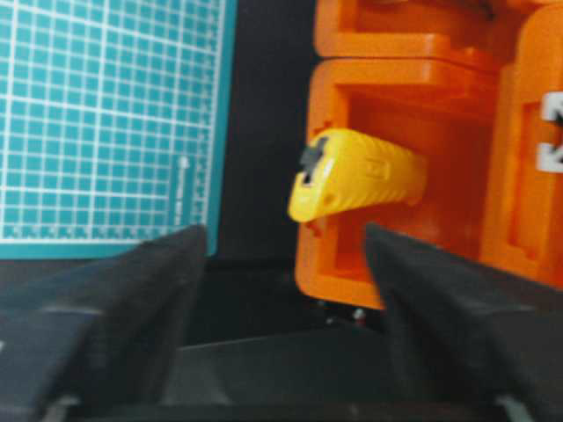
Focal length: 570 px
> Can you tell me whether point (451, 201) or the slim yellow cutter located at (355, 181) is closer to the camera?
the slim yellow cutter located at (355, 181)
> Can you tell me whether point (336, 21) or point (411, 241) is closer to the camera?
point (411, 241)
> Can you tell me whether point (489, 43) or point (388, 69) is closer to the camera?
point (388, 69)
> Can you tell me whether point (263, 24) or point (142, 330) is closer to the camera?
point (142, 330)
